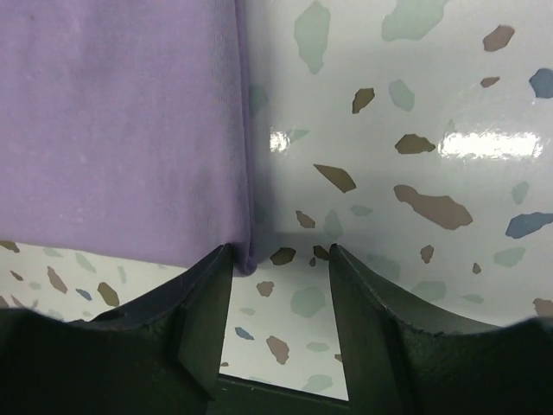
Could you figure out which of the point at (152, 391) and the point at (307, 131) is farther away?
The point at (307, 131)
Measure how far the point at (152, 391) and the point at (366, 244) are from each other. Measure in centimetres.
About 10.4 centimeters
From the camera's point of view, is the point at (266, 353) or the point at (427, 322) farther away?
The point at (266, 353)
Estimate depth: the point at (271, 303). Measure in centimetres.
About 17.6 centimeters
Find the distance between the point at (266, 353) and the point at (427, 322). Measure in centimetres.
About 14.3 centimeters
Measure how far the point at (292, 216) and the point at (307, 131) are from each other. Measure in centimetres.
About 3.8 centimeters
